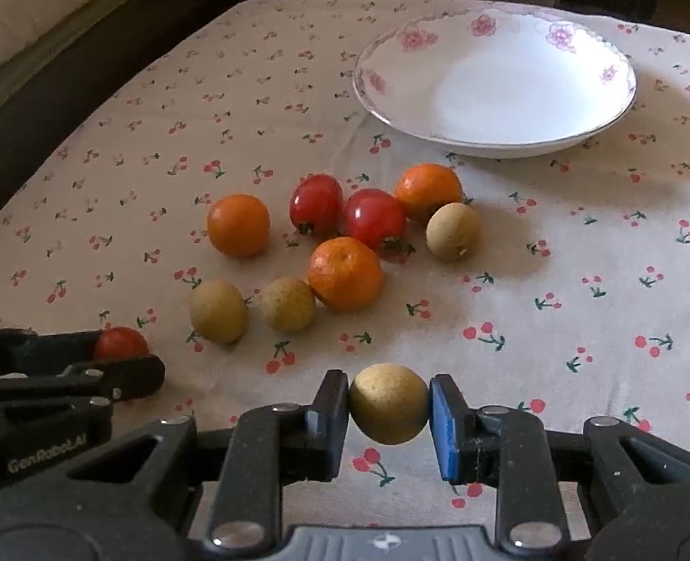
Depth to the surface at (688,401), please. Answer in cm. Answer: Approximately 17.9 centimetres.
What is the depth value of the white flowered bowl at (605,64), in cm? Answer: It's roughly 29.4 centimetres from the lens.
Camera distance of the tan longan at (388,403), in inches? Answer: Roughly 5.0 inches from the viewpoint.
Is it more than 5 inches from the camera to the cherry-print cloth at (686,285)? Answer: yes
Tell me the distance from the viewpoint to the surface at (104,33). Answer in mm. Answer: That's 415 millimetres.
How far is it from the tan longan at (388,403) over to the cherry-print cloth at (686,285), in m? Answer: Roughly 0.183 metres.
